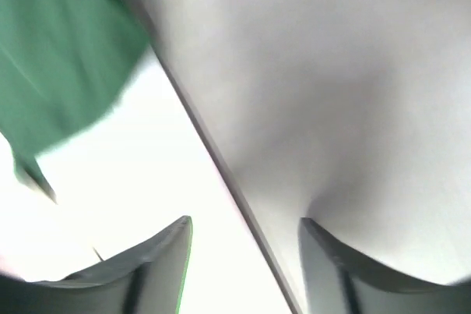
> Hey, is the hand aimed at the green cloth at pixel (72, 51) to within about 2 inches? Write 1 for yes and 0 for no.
0
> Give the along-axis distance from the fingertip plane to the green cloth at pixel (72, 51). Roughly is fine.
8 centimeters
